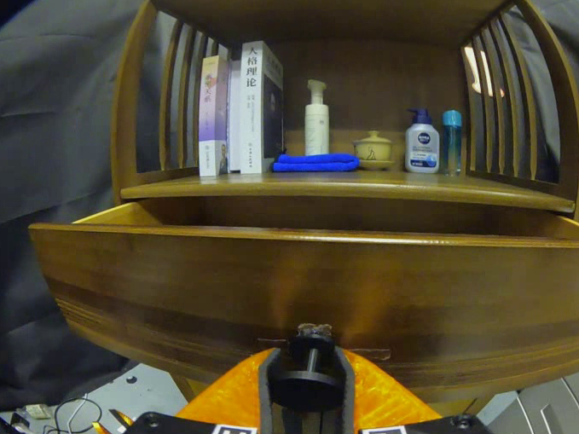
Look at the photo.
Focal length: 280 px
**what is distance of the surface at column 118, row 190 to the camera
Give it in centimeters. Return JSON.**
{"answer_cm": 31.1}

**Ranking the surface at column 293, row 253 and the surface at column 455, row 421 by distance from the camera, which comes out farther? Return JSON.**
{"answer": "surface at column 293, row 253"}

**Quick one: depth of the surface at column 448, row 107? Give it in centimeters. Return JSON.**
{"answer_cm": 49.1}

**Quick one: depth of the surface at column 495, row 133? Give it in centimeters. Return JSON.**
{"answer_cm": 37.3}

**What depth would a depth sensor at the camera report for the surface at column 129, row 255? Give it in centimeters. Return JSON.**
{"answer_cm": 15.0}

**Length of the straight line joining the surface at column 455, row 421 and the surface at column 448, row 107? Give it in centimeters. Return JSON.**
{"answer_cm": 63.3}

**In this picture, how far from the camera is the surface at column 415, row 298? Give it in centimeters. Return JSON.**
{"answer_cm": 11.9}

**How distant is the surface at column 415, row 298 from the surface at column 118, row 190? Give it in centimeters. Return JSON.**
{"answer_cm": 35.2}

